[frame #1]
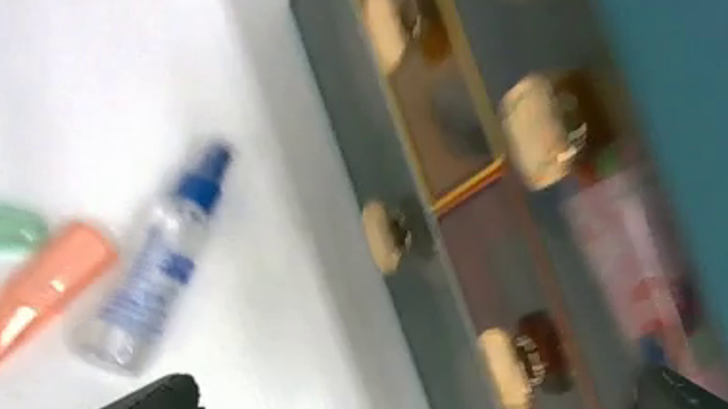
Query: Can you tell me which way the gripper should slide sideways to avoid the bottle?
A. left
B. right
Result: B. right
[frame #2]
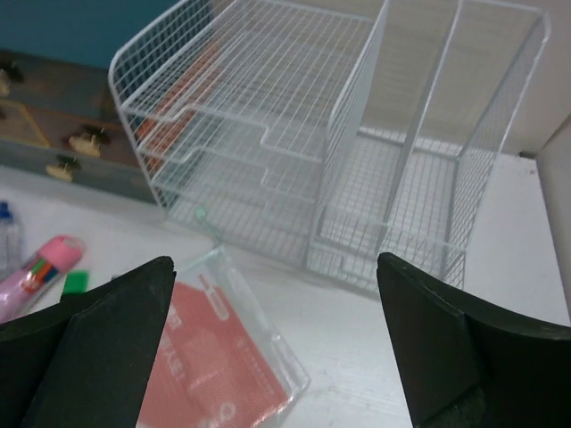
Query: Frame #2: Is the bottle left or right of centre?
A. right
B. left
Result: B. left
